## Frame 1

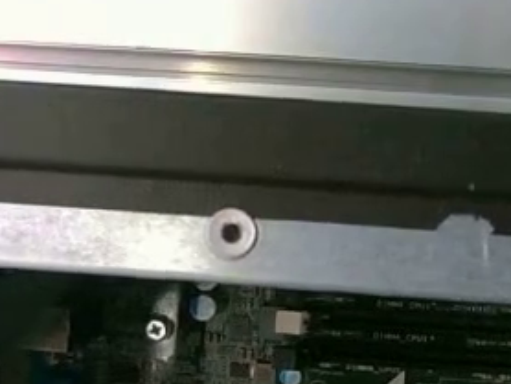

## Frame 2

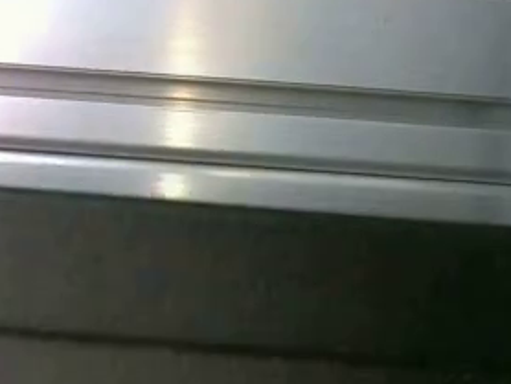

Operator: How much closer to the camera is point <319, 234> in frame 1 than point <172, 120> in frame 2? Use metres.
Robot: 0.155 m
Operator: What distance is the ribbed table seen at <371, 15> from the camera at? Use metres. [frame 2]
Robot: 0.219 m
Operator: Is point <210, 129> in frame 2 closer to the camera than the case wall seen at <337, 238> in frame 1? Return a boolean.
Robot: False
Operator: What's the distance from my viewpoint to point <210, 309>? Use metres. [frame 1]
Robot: 0.217 m
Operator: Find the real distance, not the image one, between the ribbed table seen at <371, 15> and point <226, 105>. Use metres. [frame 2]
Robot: 0.052 m
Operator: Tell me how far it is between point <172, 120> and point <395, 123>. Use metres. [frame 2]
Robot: 0.068 m
